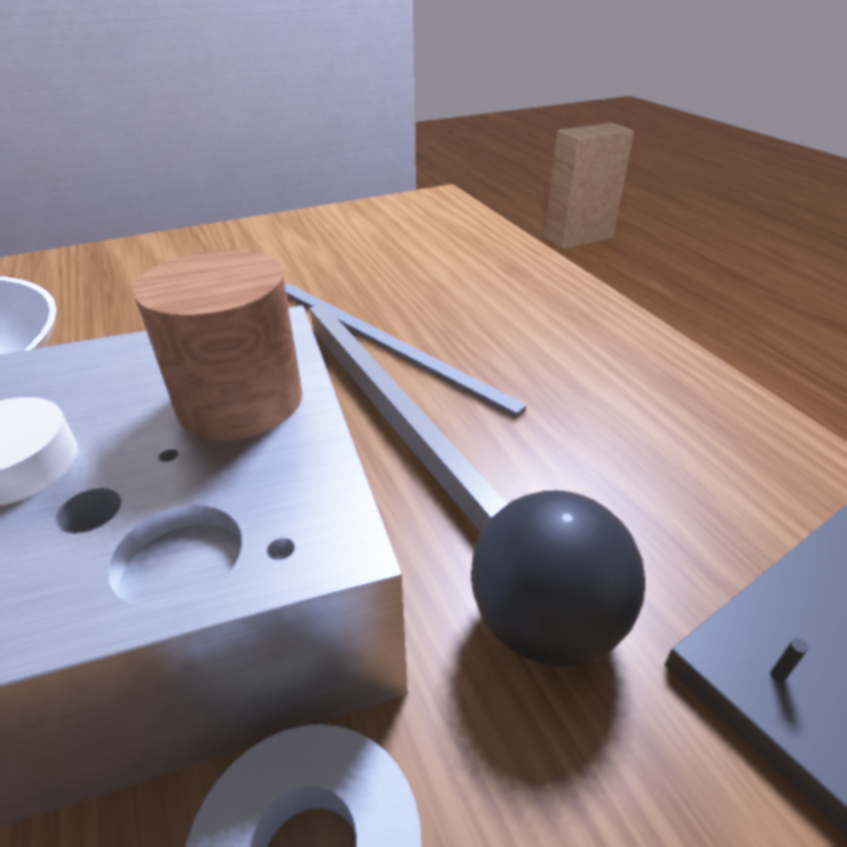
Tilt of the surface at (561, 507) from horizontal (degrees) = 11 degrees
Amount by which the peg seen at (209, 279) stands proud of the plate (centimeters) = 5.5 centimetres
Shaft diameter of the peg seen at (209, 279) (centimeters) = 5.3 centimetres
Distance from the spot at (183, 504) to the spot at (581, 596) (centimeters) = 14.0 centimetres
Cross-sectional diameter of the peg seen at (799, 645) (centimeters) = 0.6 centimetres
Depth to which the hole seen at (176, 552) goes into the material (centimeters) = 1.0 centimetres
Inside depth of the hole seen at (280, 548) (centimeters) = 0.5 centimetres
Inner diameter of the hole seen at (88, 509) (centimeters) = 2.1 centimetres
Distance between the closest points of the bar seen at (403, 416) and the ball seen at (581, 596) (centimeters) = 0.7 centimetres
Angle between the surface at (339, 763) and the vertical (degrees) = 90 degrees
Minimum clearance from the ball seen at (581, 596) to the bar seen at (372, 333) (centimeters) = 10.8 centimetres
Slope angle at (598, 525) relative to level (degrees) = 21 degrees
